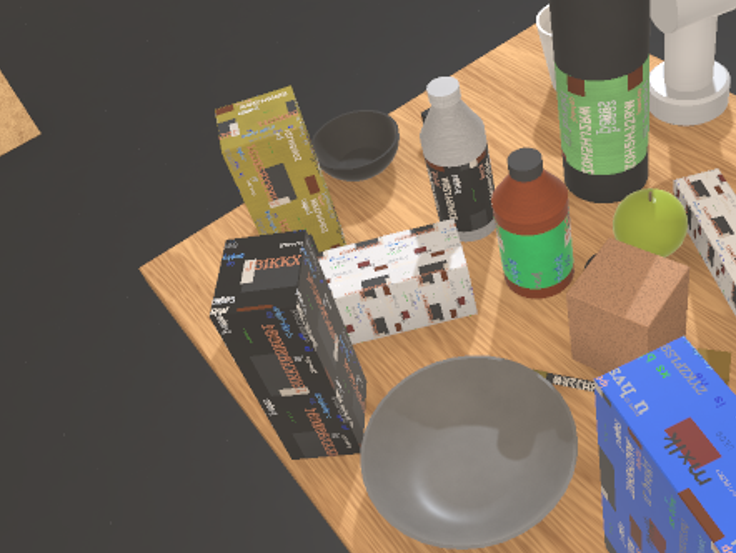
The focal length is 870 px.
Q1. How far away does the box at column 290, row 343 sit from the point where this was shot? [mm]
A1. 640

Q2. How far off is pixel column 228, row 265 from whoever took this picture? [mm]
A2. 650

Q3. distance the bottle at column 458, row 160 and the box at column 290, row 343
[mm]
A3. 273

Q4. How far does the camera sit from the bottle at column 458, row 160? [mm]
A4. 811

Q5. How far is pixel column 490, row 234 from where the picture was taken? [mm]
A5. 892

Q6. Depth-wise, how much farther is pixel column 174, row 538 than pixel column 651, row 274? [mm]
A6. 936

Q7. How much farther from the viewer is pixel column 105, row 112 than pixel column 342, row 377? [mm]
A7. 1941

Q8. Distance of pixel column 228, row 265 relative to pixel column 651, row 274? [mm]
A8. 336

